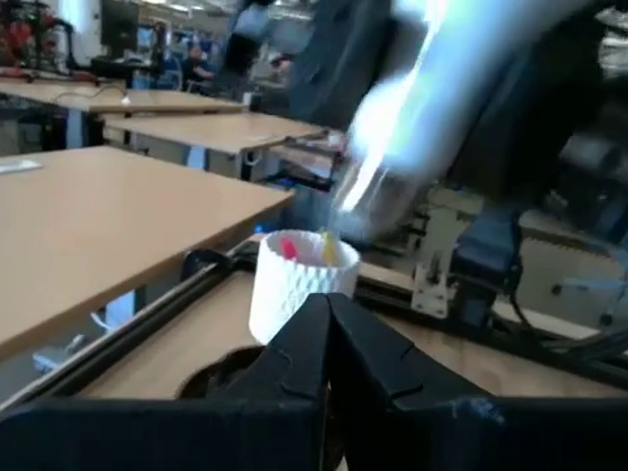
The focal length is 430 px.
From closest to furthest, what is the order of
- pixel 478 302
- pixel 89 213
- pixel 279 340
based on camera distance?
pixel 279 340, pixel 478 302, pixel 89 213

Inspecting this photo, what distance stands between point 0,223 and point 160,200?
1.158 ft

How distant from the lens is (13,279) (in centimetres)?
57.9

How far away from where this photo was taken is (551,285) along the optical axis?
3.091 meters

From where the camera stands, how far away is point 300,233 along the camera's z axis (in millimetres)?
538

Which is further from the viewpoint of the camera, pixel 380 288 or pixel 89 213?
pixel 89 213

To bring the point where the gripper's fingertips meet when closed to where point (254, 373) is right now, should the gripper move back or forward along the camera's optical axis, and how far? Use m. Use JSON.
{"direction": "back", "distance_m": 0.045}

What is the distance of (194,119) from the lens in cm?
270.3

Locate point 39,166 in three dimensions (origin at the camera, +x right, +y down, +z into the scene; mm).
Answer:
(-755, -189, 1121)

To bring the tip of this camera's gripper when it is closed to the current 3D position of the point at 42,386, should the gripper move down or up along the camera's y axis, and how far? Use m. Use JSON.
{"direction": "down", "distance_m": 0.117}

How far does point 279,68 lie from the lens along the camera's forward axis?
187 millimetres

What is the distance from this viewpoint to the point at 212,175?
4.419 feet

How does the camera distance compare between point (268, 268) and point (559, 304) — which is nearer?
point (268, 268)

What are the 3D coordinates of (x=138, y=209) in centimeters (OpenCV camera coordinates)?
(-40.0, -5.8, 94.1)

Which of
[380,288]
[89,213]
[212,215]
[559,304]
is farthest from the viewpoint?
[559,304]

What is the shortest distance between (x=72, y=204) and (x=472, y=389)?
1.004m

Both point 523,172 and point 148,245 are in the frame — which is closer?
point 523,172

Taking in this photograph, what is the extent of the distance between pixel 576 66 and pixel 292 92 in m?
0.107

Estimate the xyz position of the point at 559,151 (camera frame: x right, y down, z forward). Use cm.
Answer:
(9.3, -3.2, 16.5)

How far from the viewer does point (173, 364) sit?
450 millimetres

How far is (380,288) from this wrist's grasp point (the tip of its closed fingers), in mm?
590

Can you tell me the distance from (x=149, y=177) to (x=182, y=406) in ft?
4.194

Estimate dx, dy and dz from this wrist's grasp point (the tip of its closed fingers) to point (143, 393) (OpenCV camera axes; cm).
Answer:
(-17.1, 13.4, 29.3)

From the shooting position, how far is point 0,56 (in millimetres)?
2998

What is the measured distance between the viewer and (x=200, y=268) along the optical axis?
65.0 cm

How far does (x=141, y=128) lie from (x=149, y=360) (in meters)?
2.025

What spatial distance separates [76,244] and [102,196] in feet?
0.957
